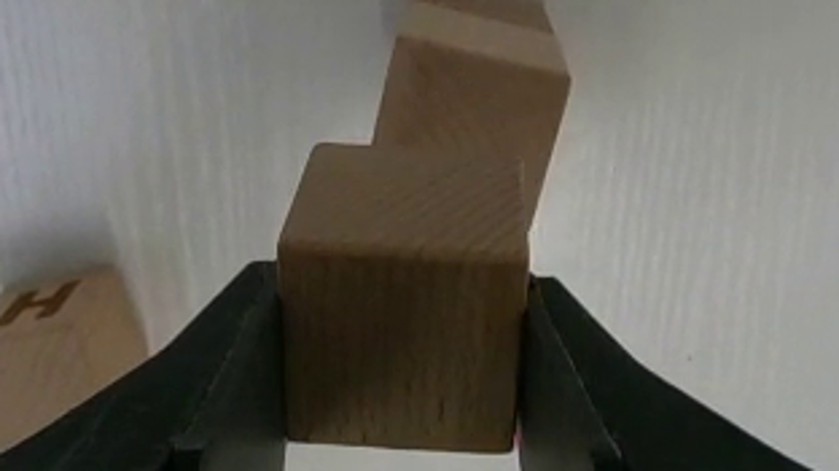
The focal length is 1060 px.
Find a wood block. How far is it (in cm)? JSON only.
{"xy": [404, 240], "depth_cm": 12.6}
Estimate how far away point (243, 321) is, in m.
0.119
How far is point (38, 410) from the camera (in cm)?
23.4
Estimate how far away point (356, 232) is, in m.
0.128
